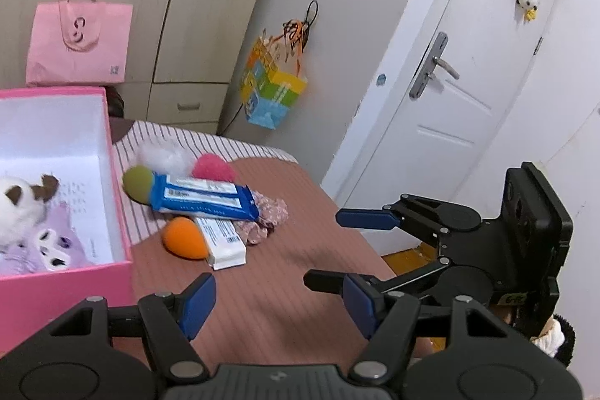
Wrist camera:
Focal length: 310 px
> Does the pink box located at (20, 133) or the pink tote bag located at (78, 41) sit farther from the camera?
pink tote bag
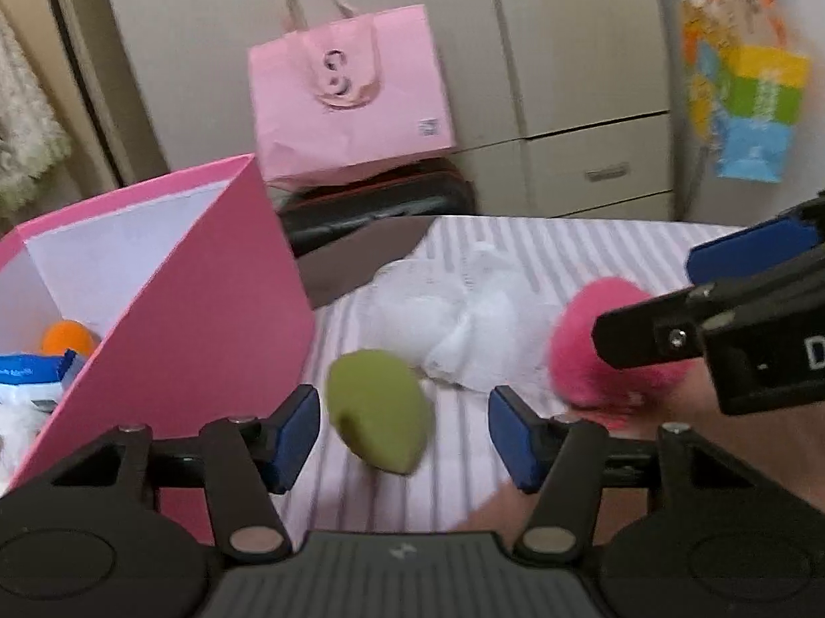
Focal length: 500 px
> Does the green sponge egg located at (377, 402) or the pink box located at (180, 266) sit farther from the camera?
green sponge egg
